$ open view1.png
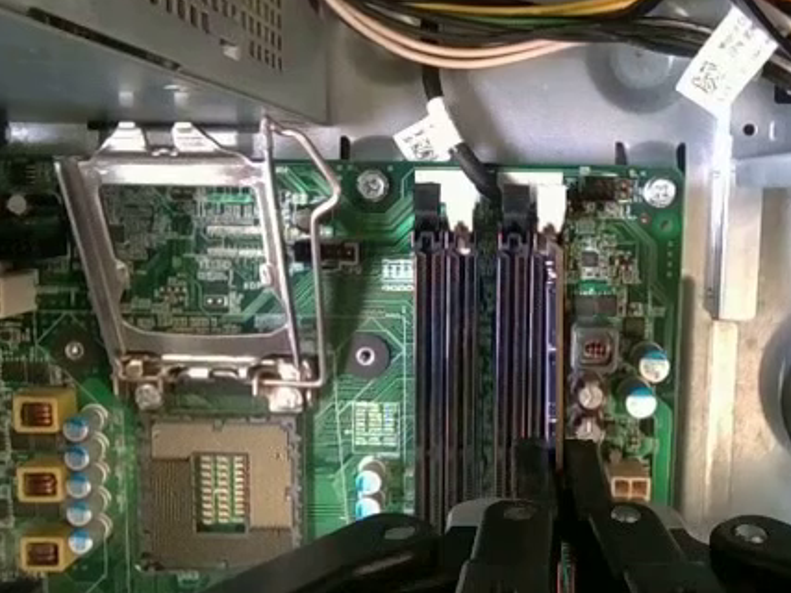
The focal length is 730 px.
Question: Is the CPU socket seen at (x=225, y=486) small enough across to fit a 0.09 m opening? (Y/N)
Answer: Y

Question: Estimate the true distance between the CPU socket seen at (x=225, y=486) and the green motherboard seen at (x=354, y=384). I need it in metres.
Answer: Best guess: 0.044 m.

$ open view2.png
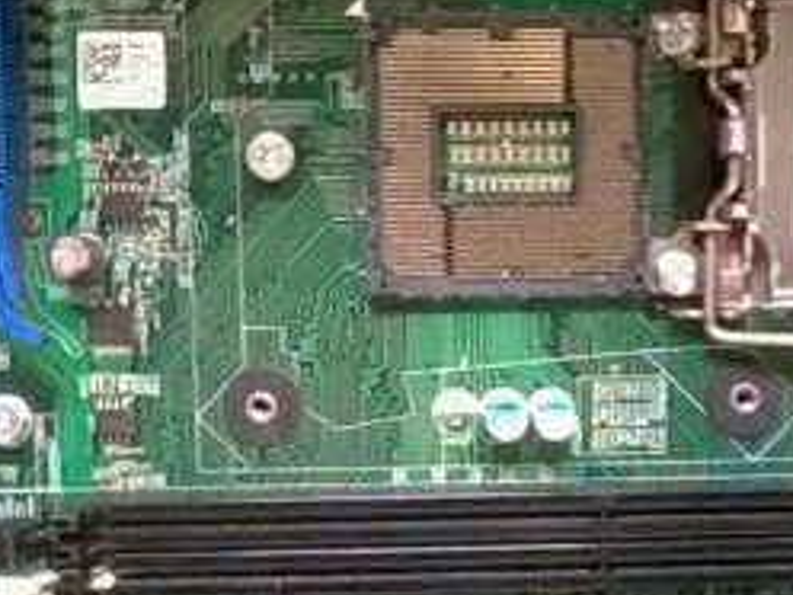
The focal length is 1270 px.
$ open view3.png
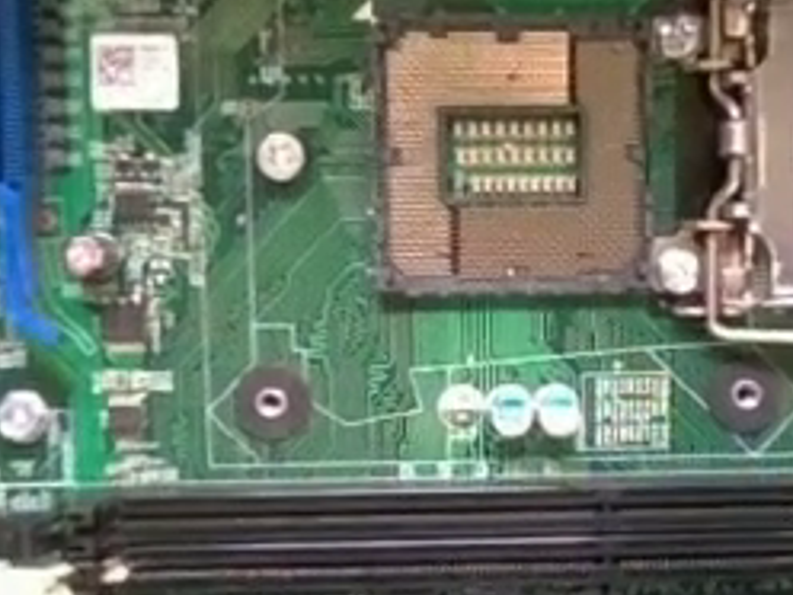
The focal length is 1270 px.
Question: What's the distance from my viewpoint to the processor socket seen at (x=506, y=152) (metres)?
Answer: The depth is 0.196 m.

